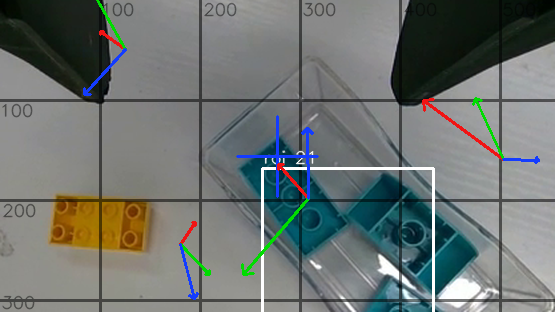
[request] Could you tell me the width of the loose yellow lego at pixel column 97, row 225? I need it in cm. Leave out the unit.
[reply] 3.1
